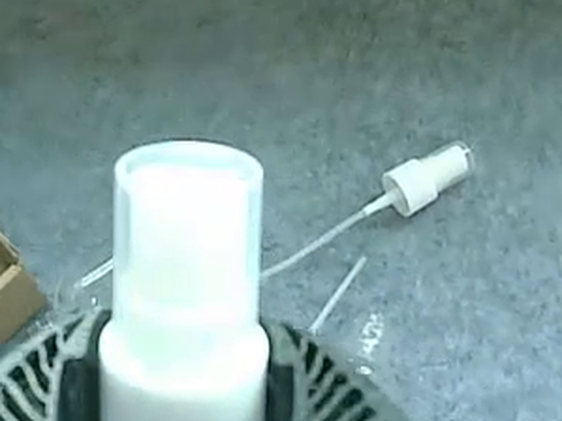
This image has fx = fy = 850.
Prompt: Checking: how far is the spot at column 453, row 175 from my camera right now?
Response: 16.1 in

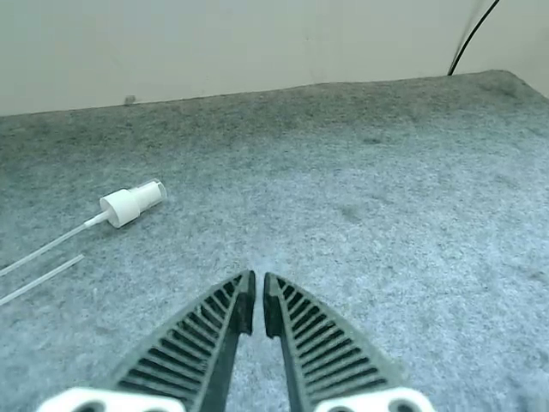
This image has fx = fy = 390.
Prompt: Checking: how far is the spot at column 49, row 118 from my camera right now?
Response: 14.7 in

